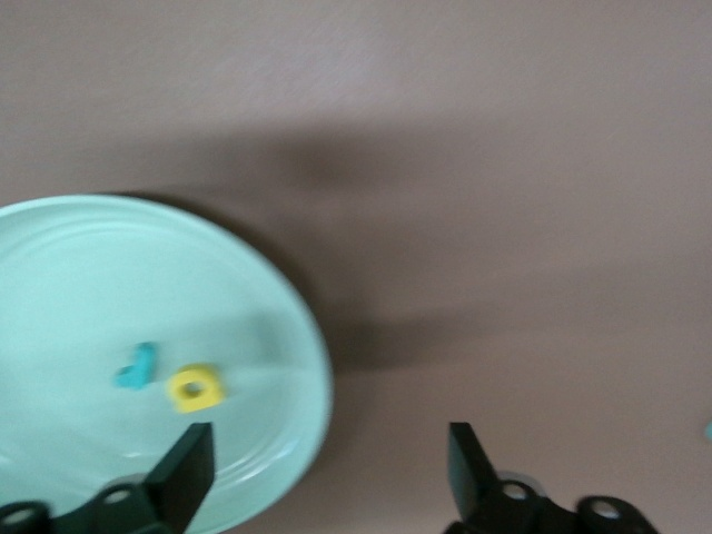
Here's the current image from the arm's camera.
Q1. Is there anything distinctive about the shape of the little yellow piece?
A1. Yes, it has a round hole through its middle.

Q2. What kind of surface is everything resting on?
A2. Everything is on a plain, flat surface that looks brownish-grey.

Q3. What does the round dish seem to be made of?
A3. It looks like plastic.

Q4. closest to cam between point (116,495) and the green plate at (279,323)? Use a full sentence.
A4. Point (116,495) and the green plate at (279,323) differ in depth, and the closer of them is point (116,495).

